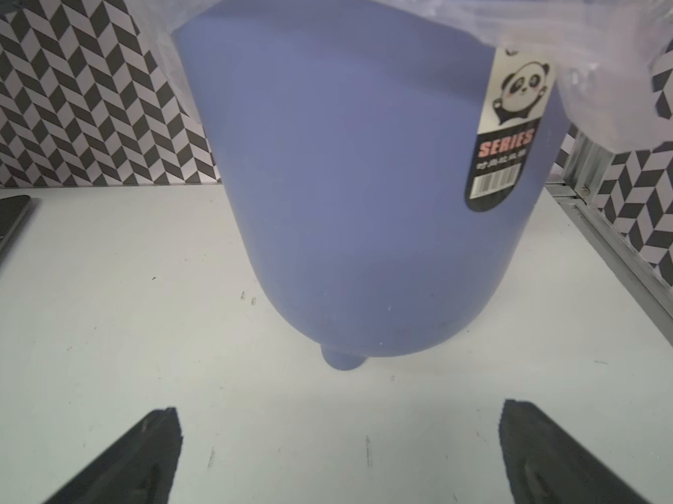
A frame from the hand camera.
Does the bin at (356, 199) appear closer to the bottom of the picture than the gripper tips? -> No.
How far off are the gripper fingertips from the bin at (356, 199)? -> 66 millimeters.
